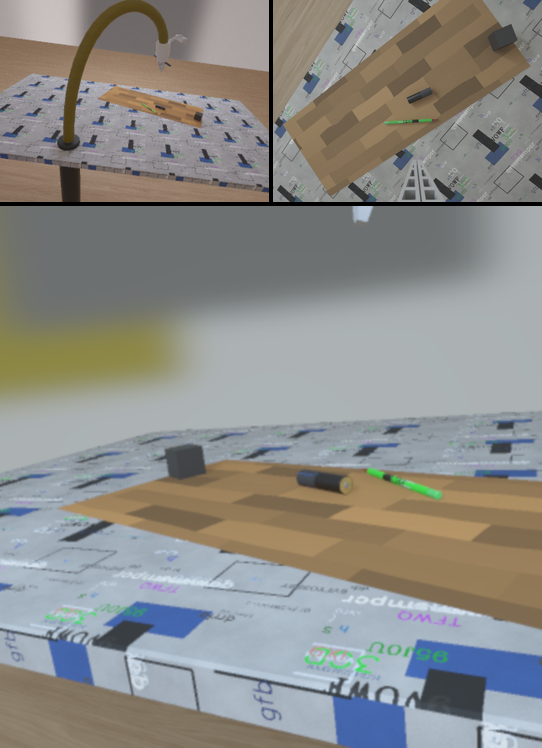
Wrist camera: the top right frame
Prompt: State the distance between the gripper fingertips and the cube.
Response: 33.1 cm.

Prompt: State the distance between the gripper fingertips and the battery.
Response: 24.3 cm.

